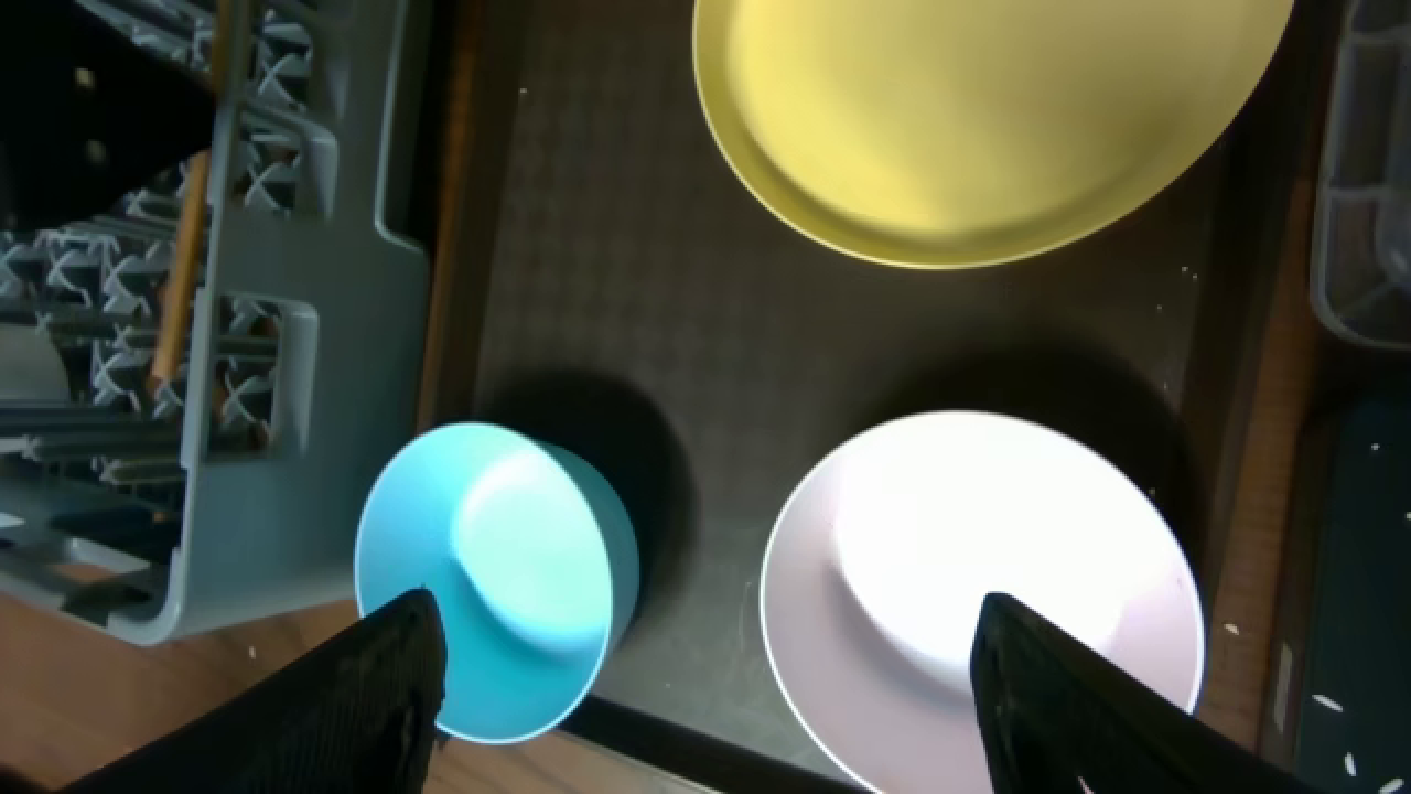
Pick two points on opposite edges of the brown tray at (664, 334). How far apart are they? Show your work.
Actual size ≈ 31.8 cm
Opposite edges: (426, 387), (1248, 389)
Apparent size = √((1248 - 426)² + (389 - 387)²) = 822 px
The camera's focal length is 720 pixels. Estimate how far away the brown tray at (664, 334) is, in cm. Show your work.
Depth = focal length · actual size / apparent size = 720 · 31.8 / 822 = 27.9 cm
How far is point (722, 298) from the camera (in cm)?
28.2
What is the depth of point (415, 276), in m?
0.329
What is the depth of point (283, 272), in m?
0.273
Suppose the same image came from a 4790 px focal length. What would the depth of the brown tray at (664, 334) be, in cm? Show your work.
Depth = focal length · actual size / apparent size = 4790 · 31.8 / 822 = 185.3 cm
